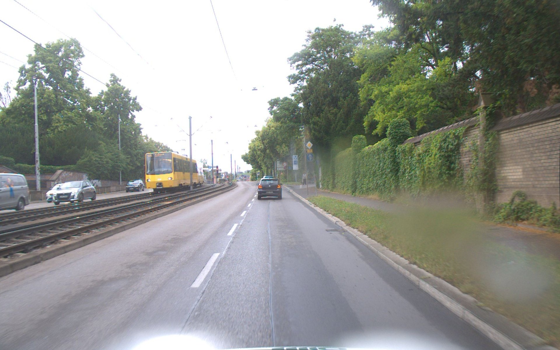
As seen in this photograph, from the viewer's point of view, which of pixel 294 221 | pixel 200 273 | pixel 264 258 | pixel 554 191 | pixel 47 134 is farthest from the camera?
pixel 47 134

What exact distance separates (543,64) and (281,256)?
630 cm

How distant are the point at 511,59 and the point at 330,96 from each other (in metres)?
31.5

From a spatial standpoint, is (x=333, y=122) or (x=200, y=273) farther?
(x=333, y=122)

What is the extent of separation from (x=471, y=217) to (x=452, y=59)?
4.54 meters

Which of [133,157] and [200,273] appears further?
[133,157]

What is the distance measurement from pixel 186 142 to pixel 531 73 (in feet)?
165

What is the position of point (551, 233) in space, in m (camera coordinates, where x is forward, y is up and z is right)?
(9.76, -1.22, 5.53)

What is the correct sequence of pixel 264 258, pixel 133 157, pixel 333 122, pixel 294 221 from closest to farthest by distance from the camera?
pixel 264 258 < pixel 294 221 < pixel 333 122 < pixel 133 157

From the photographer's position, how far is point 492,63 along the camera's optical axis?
33.0 ft

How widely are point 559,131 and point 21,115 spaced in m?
66.6

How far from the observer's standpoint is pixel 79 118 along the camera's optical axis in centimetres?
6303

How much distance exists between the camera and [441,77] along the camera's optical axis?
30412mm

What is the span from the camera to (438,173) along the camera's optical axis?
16.0 metres

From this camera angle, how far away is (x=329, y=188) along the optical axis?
39749 millimetres

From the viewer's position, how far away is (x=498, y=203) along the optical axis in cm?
1283

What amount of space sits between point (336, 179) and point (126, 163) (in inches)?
1651

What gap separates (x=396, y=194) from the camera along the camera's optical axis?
21316 mm

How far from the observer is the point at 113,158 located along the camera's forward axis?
63.5 meters

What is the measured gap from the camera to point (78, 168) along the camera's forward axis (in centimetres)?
5648

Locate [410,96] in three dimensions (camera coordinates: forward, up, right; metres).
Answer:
(30.40, 4.69, 8.15)

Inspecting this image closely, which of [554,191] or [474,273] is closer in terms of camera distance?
[474,273]

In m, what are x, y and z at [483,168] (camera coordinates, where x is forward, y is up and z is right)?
(13.20, 0.11, 5.57)
